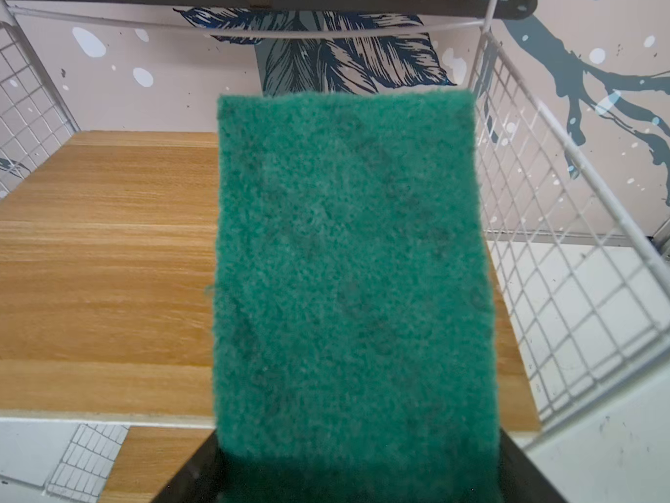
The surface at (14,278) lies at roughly 177 millimeters from the camera.
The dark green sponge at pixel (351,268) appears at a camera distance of 79 millimeters.
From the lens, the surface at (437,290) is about 77 millimeters away.
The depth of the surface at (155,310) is 159 millimeters.
